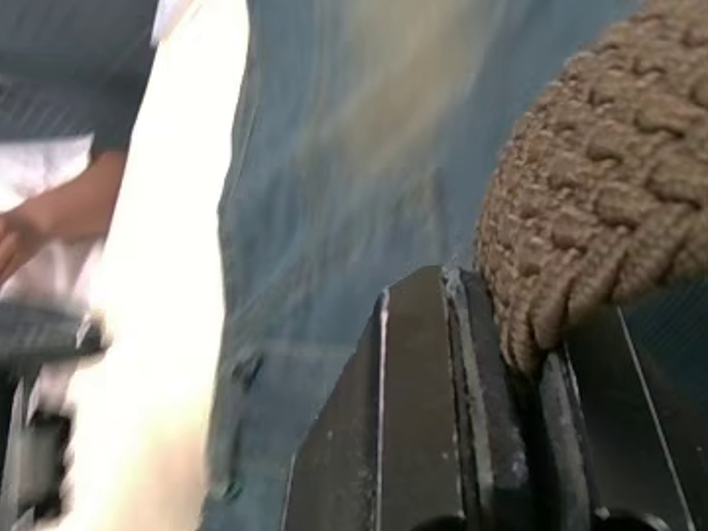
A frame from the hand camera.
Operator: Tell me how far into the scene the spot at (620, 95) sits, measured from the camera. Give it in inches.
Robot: 2.5
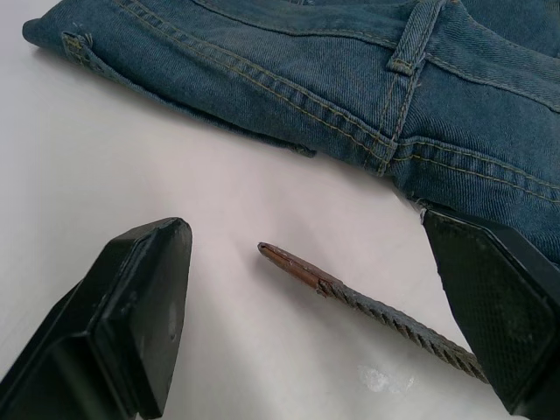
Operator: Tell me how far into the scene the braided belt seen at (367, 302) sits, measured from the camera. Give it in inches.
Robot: 5.0
